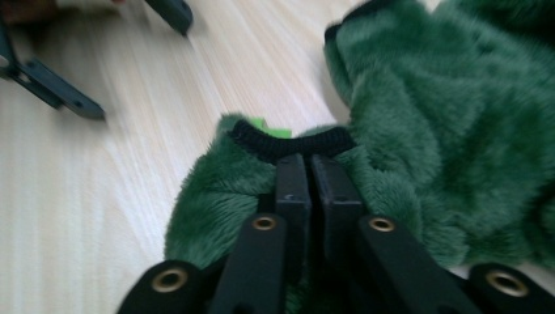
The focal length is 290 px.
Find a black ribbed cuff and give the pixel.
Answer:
[288,143]

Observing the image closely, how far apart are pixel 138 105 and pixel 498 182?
0.190 metres

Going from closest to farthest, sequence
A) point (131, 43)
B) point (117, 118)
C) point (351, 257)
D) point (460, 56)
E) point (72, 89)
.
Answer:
point (351, 257)
point (460, 56)
point (72, 89)
point (117, 118)
point (131, 43)

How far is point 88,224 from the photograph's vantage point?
145mm

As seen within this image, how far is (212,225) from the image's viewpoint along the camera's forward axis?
9.5 cm

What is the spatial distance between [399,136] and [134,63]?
18.3 centimetres

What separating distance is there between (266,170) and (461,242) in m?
0.069

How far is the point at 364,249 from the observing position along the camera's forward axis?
0.063m

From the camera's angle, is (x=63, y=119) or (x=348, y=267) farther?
(x=63, y=119)

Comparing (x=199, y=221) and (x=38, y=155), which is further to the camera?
(x=38, y=155)

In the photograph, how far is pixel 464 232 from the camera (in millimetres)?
91

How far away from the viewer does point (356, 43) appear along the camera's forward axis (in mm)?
144

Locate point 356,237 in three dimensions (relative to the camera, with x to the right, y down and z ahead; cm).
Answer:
(1.9, 1.9, 6.8)

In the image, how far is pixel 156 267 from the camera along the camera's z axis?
59mm

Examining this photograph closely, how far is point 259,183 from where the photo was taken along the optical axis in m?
0.102

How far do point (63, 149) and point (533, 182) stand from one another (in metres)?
0.230

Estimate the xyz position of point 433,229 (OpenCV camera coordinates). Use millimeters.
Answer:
(51, 24, 93)

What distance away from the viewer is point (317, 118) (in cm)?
16.1
